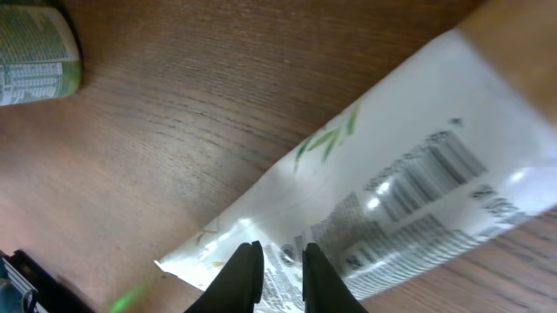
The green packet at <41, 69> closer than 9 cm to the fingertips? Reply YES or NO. NO
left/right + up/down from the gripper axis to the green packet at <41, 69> left by 15.0 cm, up by 4.7 cm
